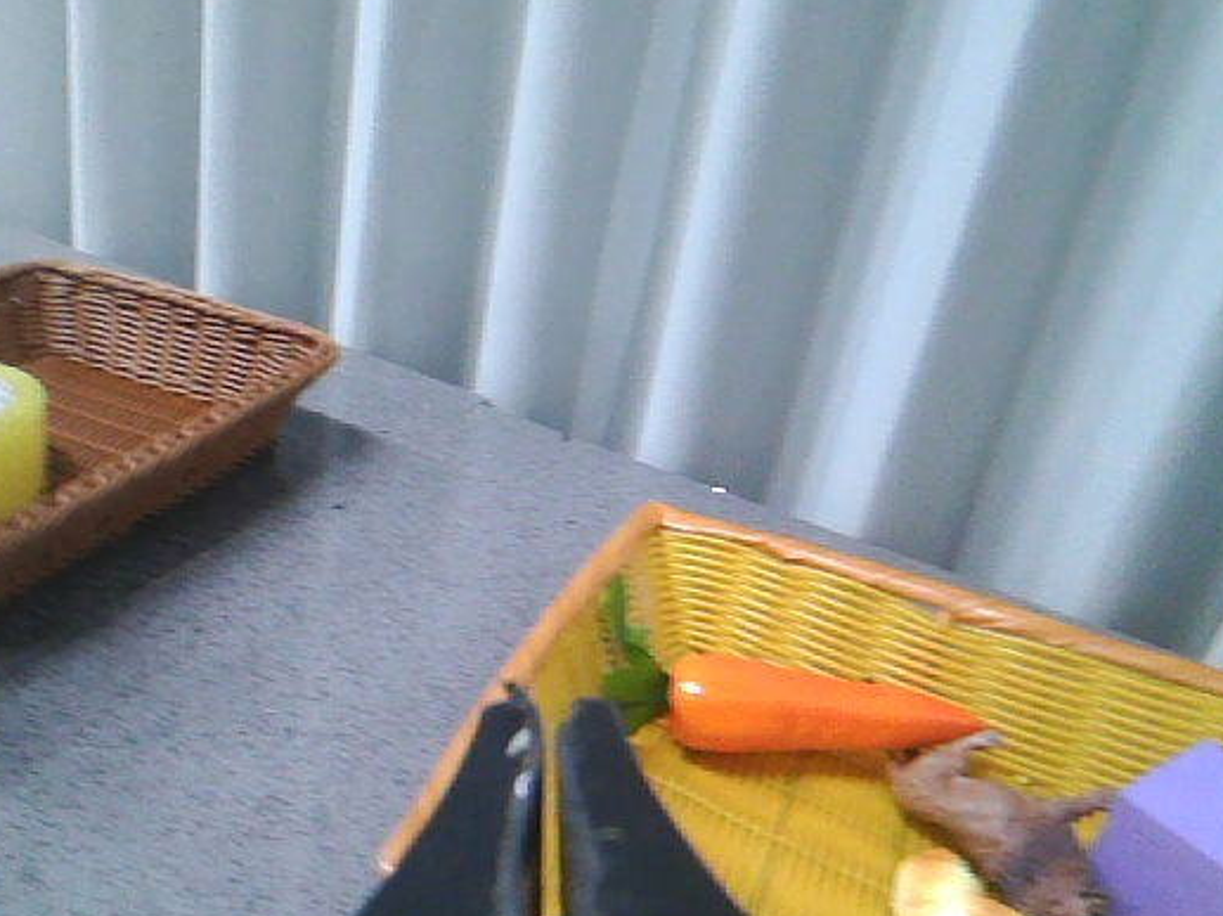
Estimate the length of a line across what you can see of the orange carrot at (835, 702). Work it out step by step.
Physical span ≈ 12.4 cm
Edges: (670, 702), (947, 702)
Span in pixels = 947 - 670 = 277 px
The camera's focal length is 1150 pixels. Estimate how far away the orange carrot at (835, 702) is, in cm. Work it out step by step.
Distance from the camera = focal length × physical span / span in pixels = 1150 × 12.4 / 277 = 51.5 cm
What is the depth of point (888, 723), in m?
0.496
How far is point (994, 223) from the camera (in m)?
0.639
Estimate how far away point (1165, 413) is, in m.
0.631
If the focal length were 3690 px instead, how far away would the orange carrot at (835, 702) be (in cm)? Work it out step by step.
Distance from the camera = focal length × physical span / span in pixels = 3690 × 12.4 / 277 = 165.2 cm
